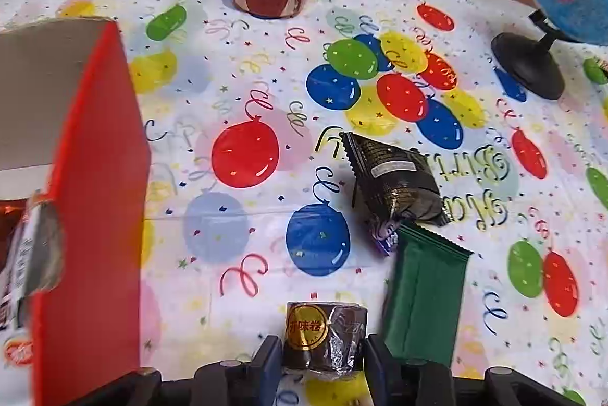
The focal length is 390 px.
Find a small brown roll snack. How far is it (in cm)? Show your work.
Pixel: (325, 339)
Edges: (321, 375), (328, 302)
Apparent size = sqrt((328 - 321)^2 + (375 - 302)^2) = 73 px
Real size ≈ 2.7 cm
Distance from the camera = focal length * real size / apparent size = 390 * 2.7 / 73 = 14.4 cm
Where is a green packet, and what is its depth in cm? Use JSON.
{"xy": [422, 301], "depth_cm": 21.3}
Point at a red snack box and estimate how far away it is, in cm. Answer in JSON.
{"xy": [93, 227], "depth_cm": 13.0}
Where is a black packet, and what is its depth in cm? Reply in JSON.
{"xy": [394, 177], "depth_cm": 20.7}
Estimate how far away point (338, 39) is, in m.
0.30
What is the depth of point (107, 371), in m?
0.13
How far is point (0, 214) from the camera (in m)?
0.16
